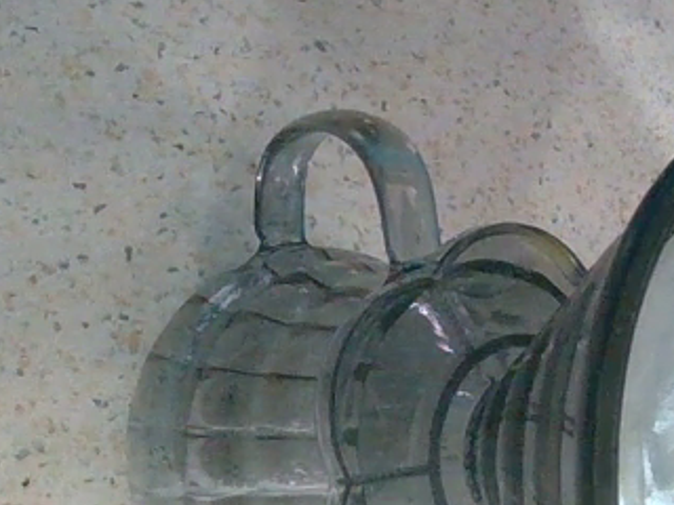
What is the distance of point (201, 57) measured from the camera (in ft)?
0.85

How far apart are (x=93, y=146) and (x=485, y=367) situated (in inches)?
5.28

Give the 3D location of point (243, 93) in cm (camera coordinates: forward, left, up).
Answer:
(26.6, 2.8, 4.9)

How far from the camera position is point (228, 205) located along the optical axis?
0.26 m

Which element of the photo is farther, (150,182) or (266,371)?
(150,182)

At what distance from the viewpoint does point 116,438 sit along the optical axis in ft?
0.75

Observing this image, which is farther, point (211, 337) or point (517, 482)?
point (211, 337)

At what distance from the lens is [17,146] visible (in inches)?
9.09

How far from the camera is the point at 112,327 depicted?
0.765 ft

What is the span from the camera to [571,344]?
9.5 cm

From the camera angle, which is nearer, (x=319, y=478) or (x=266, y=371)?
(x=319, y=478)

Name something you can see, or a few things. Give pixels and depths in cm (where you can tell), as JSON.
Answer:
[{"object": "dripper", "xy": [508, 423], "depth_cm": 12.4}, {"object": "clear ribbed glass mug", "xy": [215, 423]}]

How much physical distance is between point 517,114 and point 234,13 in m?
0.12

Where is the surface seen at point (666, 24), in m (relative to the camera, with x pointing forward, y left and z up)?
(0.384, -0.160, 0.111)

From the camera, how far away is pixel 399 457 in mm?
154

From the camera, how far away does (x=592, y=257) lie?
1.082 feet

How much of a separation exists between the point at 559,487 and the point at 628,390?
0.055 feet

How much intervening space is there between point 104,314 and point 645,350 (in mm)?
177
